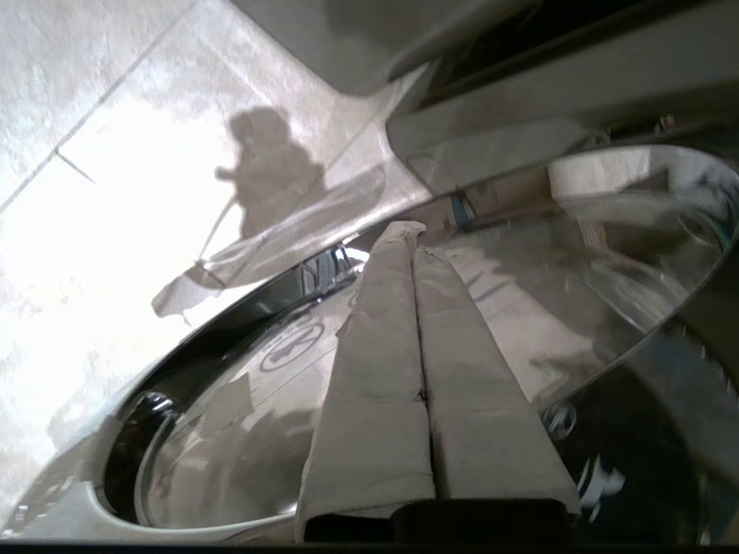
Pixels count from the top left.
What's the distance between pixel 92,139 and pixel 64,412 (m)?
0.465m
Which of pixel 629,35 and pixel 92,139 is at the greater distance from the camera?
pixel 92,139
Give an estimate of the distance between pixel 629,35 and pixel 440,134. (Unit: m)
0.378m
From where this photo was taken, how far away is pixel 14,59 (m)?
0.750m
